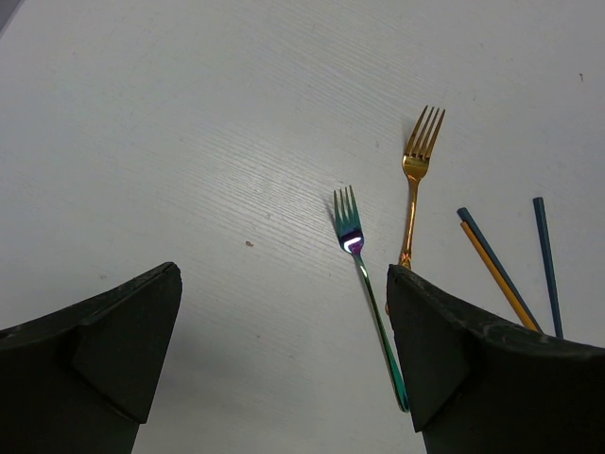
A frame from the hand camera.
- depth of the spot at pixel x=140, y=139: 30.9 cm
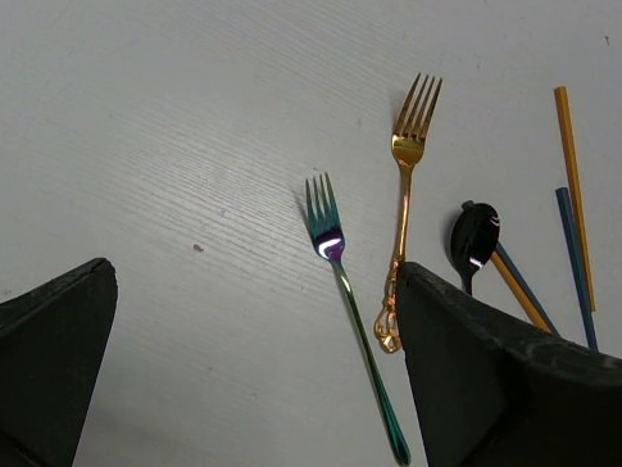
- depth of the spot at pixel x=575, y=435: 6.4 cm
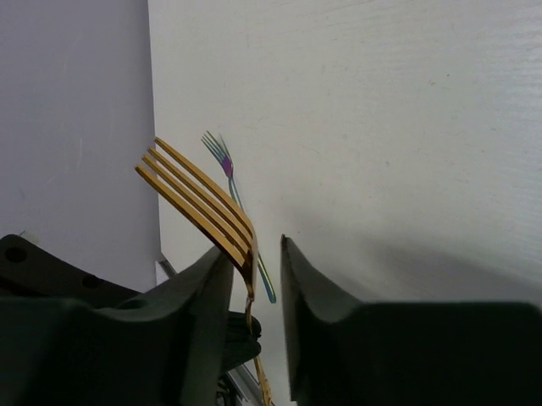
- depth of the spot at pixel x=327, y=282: 9.4 cm
